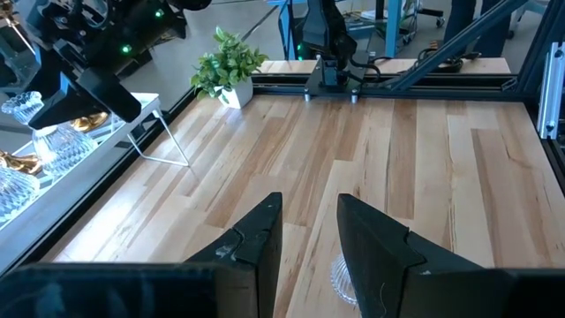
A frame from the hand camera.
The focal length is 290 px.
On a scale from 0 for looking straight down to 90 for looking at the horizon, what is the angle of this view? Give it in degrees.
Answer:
48°.
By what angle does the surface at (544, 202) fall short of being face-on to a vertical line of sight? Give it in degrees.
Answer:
0°.
